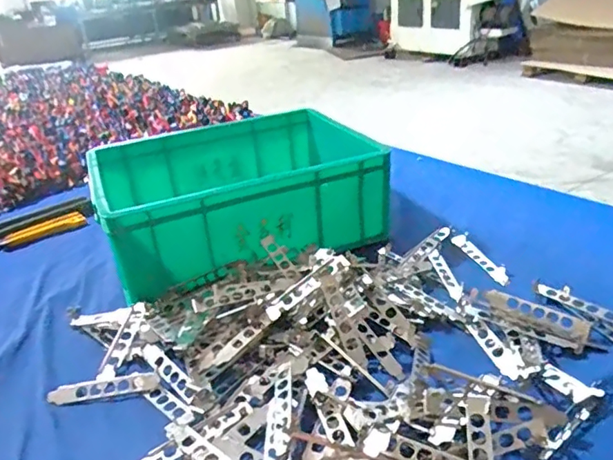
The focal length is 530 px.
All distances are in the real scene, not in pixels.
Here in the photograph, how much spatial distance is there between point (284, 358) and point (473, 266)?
12.24 inches

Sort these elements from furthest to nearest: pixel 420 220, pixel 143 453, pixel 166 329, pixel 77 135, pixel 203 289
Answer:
pixel 77 135
pixel 420 220
pixel 203 289
pixel 166 329
pixel 143 453

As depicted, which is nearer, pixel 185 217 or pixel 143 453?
pixel 143 453

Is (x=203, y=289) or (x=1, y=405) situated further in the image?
(x=203, y=289)

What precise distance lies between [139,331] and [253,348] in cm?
15.1

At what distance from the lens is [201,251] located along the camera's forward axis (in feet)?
2.38

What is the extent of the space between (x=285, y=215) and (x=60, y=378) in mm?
343

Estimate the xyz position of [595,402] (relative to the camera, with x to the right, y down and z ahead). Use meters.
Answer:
(0.268, 0.160, 0.489)

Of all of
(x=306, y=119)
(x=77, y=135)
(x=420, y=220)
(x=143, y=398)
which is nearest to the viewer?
(x=143, y=398)

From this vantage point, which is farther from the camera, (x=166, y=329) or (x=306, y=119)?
(x=306, y=119)

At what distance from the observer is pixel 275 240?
74.0 centimetres

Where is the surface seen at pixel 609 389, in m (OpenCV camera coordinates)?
(0.291, 0.154, 0.507)

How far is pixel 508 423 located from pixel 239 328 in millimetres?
306

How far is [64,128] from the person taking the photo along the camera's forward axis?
1566 millimetres

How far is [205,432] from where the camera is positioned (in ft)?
1.65

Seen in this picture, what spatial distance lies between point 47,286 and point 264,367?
1.363ft

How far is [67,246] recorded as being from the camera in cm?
91.7

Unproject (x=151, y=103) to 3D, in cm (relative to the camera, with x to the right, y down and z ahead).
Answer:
(-49.0, -40.1, 166.8)

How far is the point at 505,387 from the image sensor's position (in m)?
0.51

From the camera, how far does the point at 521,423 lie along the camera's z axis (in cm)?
45.7

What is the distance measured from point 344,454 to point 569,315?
1.051 ft

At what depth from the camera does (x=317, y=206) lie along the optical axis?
2.468 feet

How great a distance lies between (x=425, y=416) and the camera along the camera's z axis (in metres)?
0.47
